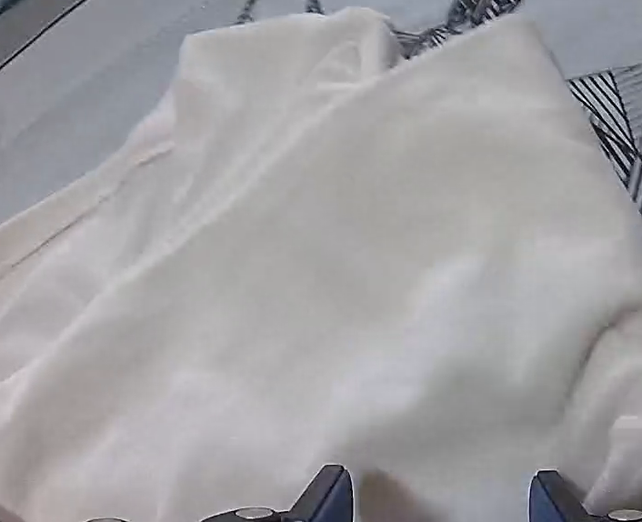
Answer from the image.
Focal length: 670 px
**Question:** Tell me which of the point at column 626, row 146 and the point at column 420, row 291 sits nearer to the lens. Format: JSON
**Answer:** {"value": "point at column 420, row 291"}

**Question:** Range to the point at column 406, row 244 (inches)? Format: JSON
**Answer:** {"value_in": 6.7}

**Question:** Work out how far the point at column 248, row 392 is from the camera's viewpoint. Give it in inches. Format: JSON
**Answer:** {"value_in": 6.9}

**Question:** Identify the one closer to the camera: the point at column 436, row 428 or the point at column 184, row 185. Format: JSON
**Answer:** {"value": "point at column 436, row 428"}

